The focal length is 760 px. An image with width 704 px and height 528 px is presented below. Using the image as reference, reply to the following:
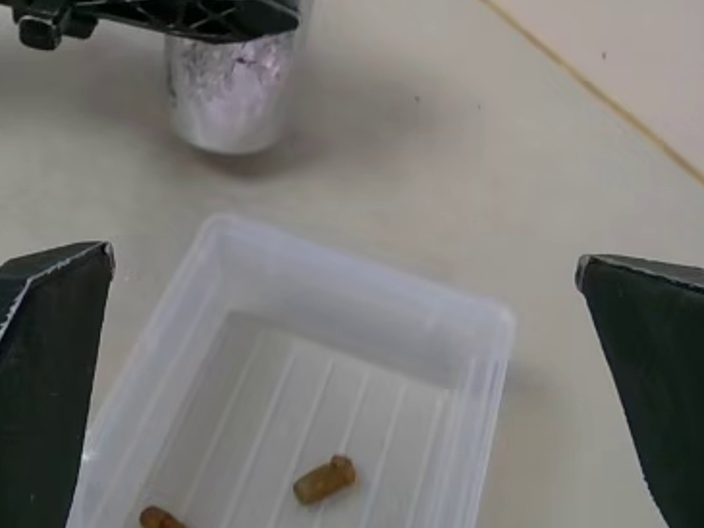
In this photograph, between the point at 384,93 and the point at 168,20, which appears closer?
the point at 168,20

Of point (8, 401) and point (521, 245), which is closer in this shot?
point (8, 401)

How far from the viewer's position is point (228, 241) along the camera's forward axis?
27.8 cm

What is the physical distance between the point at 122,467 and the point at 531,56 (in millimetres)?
259

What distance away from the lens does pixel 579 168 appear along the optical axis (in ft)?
1.068

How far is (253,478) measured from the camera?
23.6 cm

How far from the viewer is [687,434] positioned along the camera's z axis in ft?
0.277

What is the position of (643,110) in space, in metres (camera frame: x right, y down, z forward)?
(0.131, -0.070, 0.353)

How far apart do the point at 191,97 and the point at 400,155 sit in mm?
89

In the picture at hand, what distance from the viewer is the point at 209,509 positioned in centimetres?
22.8

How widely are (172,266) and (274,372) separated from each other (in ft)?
0.175

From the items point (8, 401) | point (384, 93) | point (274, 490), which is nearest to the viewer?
point (8, 401)

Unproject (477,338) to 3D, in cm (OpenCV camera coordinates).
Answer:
(4.3, 2.5, 27.1)

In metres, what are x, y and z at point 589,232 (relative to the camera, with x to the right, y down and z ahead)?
(0.091, -0.013, 0.306)

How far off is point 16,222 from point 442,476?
0.172m

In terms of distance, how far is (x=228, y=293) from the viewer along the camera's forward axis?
268mm

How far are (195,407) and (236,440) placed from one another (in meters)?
0.017

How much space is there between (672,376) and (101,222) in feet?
0.750

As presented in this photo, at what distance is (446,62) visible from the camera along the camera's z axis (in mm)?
352

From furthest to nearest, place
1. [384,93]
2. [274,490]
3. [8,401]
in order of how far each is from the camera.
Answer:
1. [384,93]
2. [274,490]
3. [8,401]

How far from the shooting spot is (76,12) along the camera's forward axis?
24.6cm

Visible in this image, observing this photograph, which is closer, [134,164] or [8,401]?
[8,401]

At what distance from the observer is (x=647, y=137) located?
343 mm
